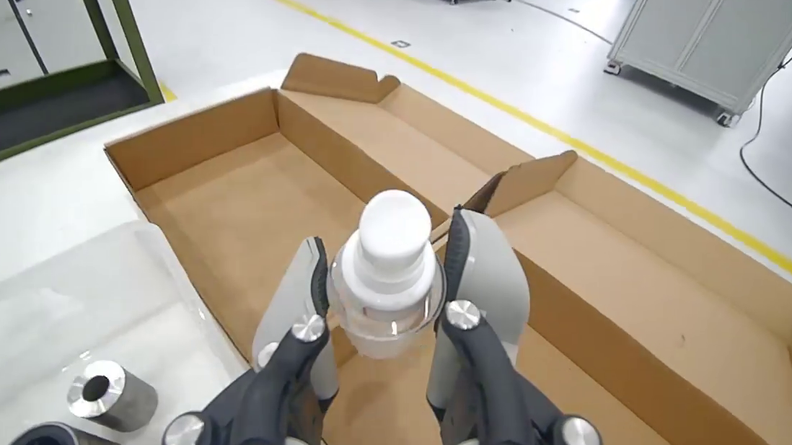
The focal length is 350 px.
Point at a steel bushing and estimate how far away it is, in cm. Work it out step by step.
Position in the image: (111, 395)
Edges: (72, 381), (155, 411)
Size in pixels = sqrt((155 - 72)**2 + (411 - 381)**2) = 88 px
Real size ~ 6.0 cm
Distance = focal length * real size / size in pixels = 350 * 6.0 / 88 = 23.9 cm
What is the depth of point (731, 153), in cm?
174.5
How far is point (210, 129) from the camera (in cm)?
42.6
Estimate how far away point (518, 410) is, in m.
0.068
